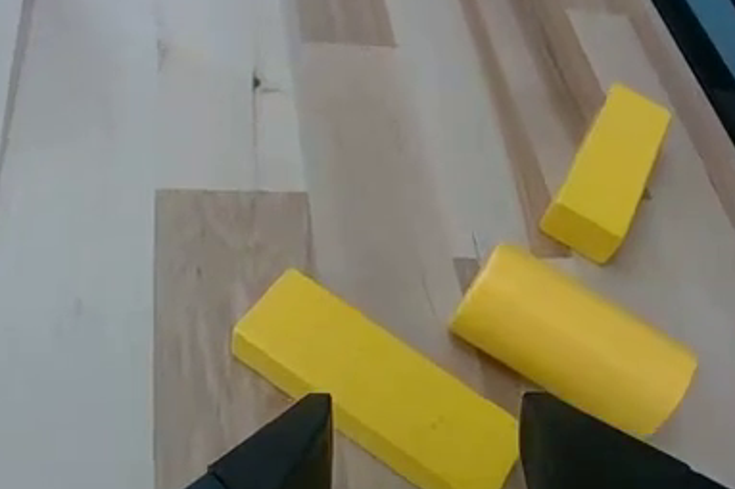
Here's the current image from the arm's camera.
1. If a zoomed-in crop is centered on the flat yellow block near column 371, row 392 and I want it on the yellow cylinder near column 574, row 340 instead, which way do I slide the crop, left or right?
right
2. Suppose the flat yellow block near column 371, row 392 and the yellow cylinder near column 574, row 340 swapped spots. In the image, which side of the yellow cylinder near column 574, row 340 would the flat yellow block near column 371, row 392 then be on: left or right?
right
